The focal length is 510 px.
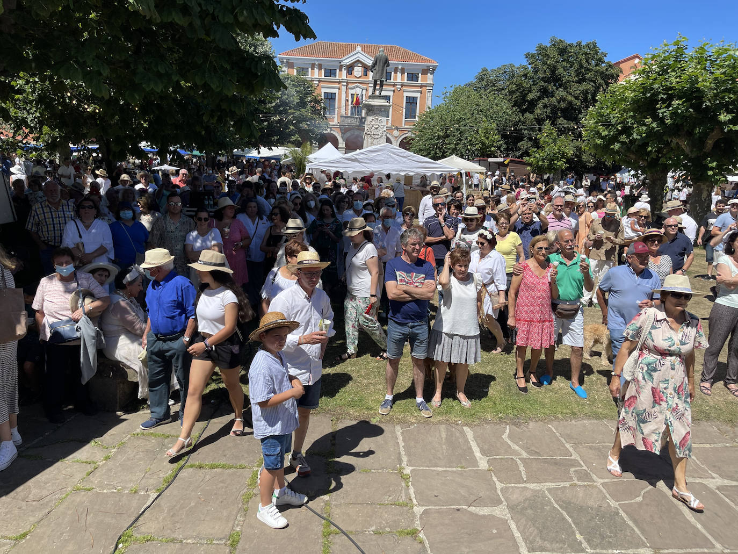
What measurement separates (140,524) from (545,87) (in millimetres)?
39203

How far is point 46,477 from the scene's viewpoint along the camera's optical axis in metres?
3.90

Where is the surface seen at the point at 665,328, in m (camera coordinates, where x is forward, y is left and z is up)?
(3.81, -2.21, -0.39)

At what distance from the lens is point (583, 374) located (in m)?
6.24

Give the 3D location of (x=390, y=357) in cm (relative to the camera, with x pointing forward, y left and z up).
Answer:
(509, -22, -80)

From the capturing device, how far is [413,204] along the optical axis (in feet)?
59.1

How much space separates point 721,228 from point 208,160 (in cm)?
2318

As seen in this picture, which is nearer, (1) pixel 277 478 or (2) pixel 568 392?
(1) pixel 277 478

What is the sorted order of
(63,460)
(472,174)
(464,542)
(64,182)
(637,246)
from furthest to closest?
(472,174), (64,182), (637,246), (63,460), (464,542)

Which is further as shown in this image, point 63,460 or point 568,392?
point 568,392

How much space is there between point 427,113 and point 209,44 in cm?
3420

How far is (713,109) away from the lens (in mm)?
10797

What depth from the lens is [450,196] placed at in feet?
38.8

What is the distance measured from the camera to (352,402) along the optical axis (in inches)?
209

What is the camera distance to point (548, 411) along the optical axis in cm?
524

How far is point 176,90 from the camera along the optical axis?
5.54 metres

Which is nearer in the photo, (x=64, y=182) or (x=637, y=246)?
(x=637, y=246)

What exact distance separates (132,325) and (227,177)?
62.3 ft

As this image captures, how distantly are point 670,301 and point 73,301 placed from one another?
497 centimetres

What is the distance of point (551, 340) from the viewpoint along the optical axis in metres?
5.60

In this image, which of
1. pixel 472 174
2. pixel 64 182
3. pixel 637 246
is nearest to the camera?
pixel 637 246

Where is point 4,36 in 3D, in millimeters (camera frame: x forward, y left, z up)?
(4465, 3197, 2108)

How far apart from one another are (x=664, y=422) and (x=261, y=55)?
16.5 feet
